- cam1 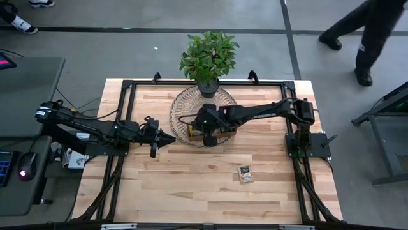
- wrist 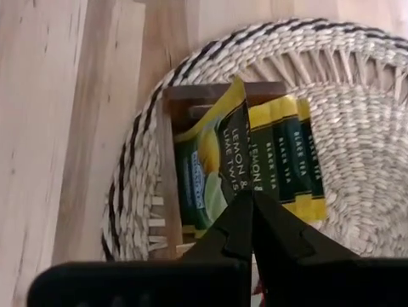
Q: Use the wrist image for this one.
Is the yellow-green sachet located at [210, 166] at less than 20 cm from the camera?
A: yes
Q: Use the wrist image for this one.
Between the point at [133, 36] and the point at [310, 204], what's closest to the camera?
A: point at [310, 204]
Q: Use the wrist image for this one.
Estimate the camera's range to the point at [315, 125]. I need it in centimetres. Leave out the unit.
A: 21.9
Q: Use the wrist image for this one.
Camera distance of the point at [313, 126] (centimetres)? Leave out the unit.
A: 21.9
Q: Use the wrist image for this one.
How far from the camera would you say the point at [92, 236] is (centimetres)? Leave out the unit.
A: 18.9
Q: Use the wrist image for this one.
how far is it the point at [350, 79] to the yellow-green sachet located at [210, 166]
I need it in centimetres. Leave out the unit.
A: 17.0
